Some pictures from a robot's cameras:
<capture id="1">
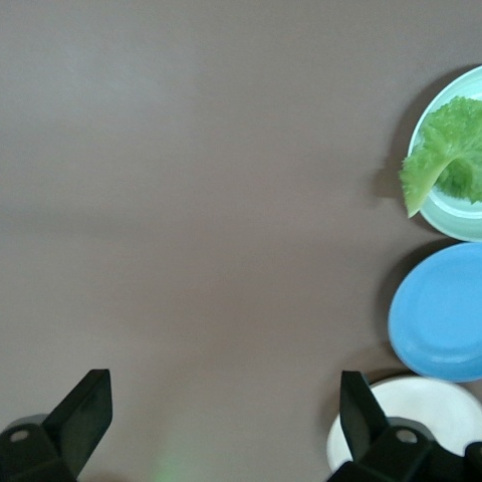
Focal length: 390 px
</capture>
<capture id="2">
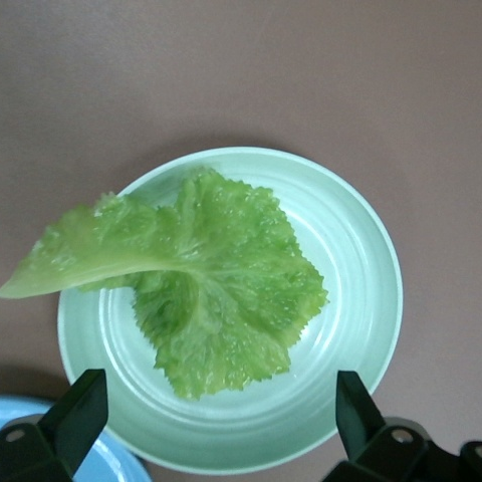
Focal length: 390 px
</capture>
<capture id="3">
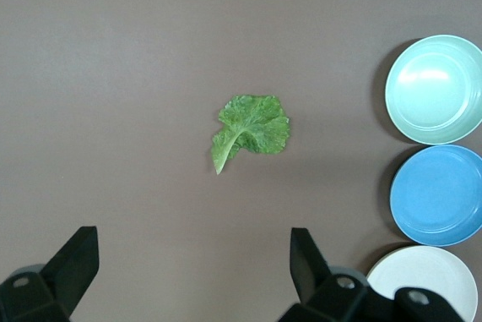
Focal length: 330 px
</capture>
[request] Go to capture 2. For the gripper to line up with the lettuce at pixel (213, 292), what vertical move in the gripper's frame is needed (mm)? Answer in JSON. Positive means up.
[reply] {"up_mm": 31}
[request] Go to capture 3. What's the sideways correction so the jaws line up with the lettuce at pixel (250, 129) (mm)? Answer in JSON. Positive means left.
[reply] {"left_mm": -75}
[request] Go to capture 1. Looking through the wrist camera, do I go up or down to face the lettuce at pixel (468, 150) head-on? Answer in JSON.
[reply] {"value": "up"}
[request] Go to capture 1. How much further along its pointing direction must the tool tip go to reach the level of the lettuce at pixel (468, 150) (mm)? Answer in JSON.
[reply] {"value_mm": 280}
